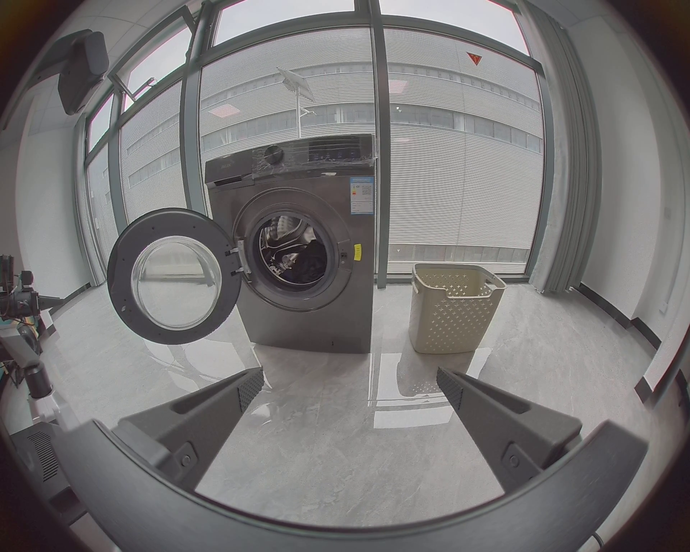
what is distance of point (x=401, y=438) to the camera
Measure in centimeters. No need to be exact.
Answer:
Around 45 cm.
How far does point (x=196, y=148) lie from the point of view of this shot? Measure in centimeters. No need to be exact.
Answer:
Around 106 cm.
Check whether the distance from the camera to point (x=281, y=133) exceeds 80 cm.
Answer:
Yes.
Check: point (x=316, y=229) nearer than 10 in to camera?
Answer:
No.
